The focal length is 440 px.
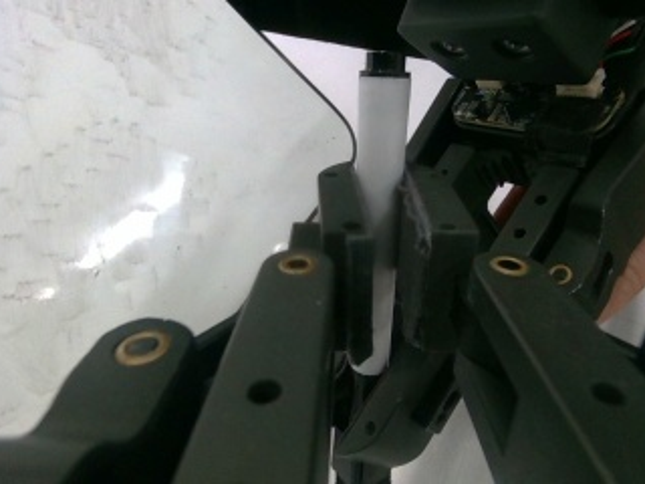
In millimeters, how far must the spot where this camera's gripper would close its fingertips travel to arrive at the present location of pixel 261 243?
134

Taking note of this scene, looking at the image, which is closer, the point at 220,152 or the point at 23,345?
the point at 23,345

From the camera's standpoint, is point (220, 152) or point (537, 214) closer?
point (537, 214)

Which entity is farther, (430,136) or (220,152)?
(220,152)

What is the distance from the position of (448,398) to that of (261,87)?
0.719ft

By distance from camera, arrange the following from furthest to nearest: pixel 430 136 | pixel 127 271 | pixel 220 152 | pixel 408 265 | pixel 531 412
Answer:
pixel 220 152 → pixel 127 271 → pixel 430 136 → pixel 408 265 → pixel 531 412

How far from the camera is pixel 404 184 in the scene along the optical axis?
0.106 metres

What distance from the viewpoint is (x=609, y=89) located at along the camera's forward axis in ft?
0.342

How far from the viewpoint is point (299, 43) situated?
0.490 meters

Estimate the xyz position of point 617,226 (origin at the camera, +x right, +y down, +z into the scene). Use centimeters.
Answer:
(7.2, -0.4, 10.1)

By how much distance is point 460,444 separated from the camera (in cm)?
19.2

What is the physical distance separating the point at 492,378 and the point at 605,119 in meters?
0.070

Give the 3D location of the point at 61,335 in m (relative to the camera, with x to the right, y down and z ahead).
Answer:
(-0.102, 0.037, 0.177)

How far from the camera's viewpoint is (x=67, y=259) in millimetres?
187

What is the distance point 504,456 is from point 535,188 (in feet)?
0.233

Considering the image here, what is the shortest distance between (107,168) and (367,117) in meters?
0.153

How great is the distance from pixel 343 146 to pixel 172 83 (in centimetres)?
11.0

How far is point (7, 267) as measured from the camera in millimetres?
175

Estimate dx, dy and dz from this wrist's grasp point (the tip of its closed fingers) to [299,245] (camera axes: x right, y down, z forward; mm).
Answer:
(-16, 5, -11)

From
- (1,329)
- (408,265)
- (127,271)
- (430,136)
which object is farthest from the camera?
(127,271)

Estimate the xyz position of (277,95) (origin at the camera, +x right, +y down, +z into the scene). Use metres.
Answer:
(-0.028, -0.091, 0.275)

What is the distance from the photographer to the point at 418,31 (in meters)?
0.101

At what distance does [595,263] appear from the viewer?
98 mm

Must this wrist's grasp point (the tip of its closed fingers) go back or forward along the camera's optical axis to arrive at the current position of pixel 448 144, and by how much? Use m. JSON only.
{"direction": "forward", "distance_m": 0.035}

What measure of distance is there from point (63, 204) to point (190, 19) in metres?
0.137

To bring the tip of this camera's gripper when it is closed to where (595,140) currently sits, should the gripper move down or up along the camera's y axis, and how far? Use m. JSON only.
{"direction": "up", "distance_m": 0.020}

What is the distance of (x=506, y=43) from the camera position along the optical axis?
0.093m
